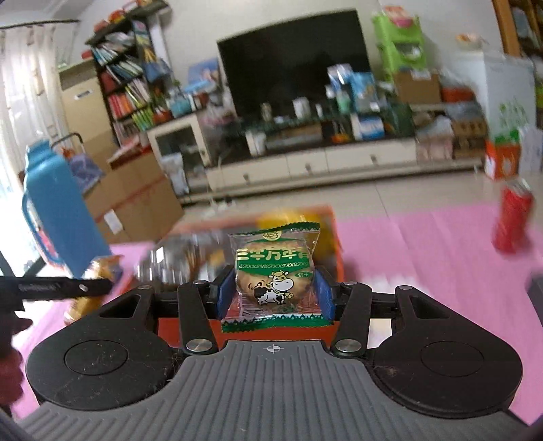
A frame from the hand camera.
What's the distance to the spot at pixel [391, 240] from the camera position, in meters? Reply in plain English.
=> The spot at pixel [391, 240] has a depth from the camera of 0.419 m.
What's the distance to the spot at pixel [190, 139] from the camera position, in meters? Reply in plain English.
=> The spot at pixel [190, 139] has a depth from the camera of 1.759 m.
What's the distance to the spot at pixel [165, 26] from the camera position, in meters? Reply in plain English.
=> The spot at pixel [165, 26] has a depth from the camera of 1.725 m.
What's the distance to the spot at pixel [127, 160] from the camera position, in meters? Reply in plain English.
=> The spot at pixel [127, 160] has a depth from the camera of 1.691 m.
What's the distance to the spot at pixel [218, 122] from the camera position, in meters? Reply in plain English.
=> The spot at pixel [218, 122] has a depth from the camera of 1.642 m.
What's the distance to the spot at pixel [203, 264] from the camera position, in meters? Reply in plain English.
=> The spot at pixel [203, 264] has a depth from the camera of 0.345 m.
